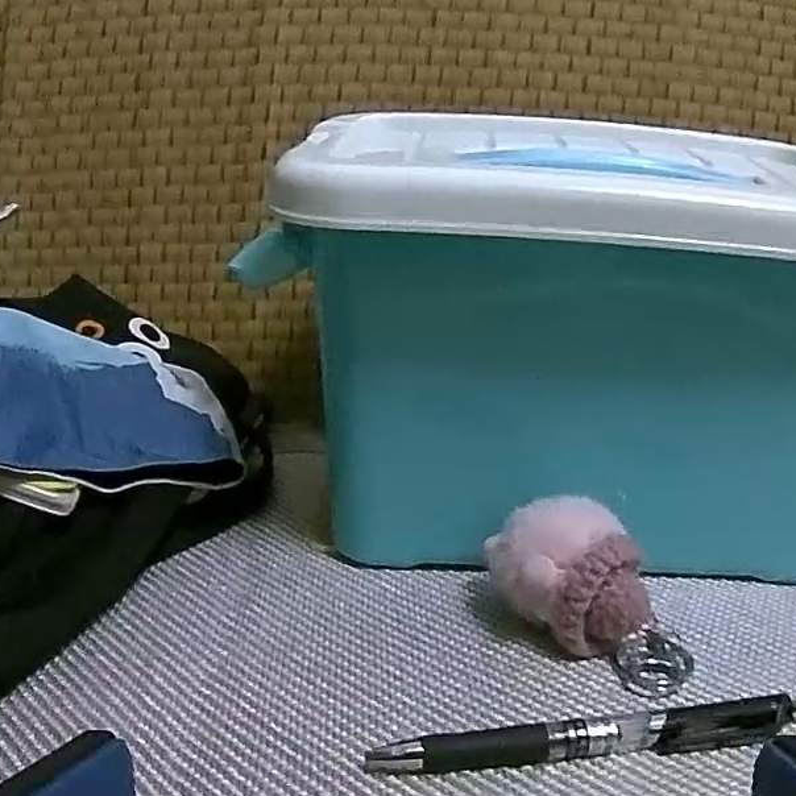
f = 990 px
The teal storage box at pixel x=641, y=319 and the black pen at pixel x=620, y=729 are 14.9 cm apart.
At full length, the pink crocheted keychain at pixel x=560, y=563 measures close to 8.4 cm.
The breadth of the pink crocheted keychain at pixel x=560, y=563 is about 4.3 cm.
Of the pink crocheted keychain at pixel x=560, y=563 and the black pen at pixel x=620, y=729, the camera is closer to the black pen.
